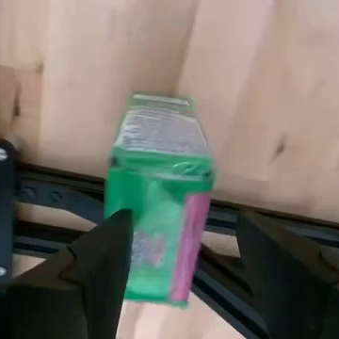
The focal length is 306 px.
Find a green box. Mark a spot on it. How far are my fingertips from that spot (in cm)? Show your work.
Where the fingertips would meet: pixel (186, 225), depth ≈ 11.0 cm
Green box: pixel (156, 184), depth ≈ 10.9 cm
Forward = object depth - fingertip depth = 10.9 - 11.0 = -0.1 cm
Right of the fingertips ≈ -1.1 cm
Down from the fingertips ≈ -1.5 cm
Straight-line distance = √(forward² + right² + down²) = √((-0.1)² + (-1.1)² + (-1.5)²) = 1.9 cm
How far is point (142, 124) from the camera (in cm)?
13.2
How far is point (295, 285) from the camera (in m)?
0.070
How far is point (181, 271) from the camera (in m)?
0.126
